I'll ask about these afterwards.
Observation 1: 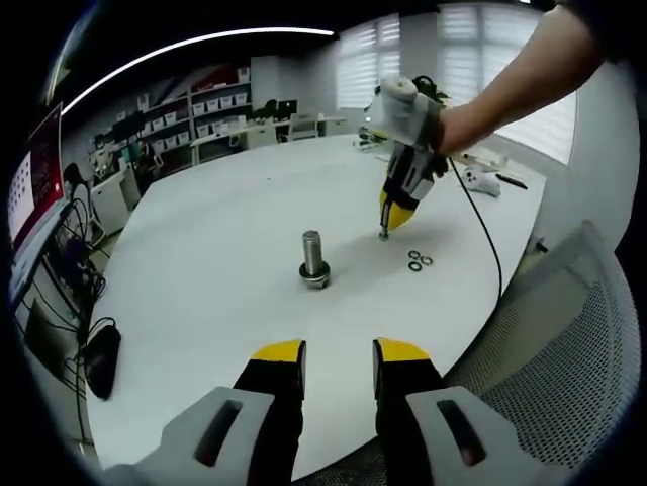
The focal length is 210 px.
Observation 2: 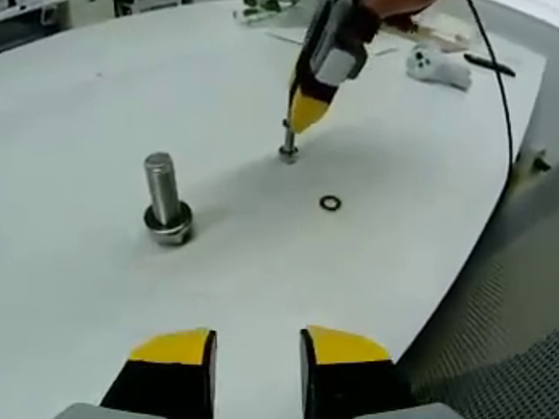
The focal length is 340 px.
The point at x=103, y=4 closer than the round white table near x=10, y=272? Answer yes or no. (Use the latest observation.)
no
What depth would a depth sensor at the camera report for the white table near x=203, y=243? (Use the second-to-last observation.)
0.33 m
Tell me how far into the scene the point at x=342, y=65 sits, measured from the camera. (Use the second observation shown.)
0.23 m
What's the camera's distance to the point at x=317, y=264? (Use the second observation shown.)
0.25 m
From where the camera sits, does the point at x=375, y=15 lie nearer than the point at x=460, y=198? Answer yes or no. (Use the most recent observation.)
yes
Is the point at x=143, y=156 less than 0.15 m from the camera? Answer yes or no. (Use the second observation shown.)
no
